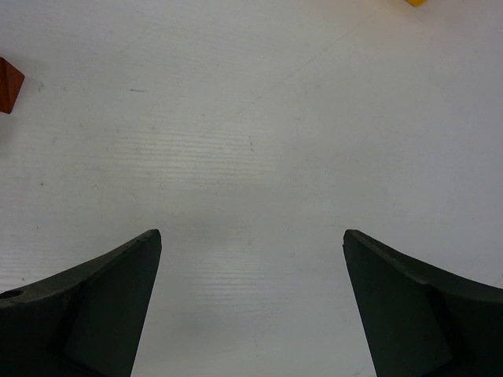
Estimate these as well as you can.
What's the remaining forward stroke to the reddish-brown block seen at (8, 90) in cm?
=> 9.1 centimeters.
How far must the arm move sideways so the gripper is aligned with the reddish-brown block seen at (8, 90) in cm?
=> Left by 15.6 centimeters.
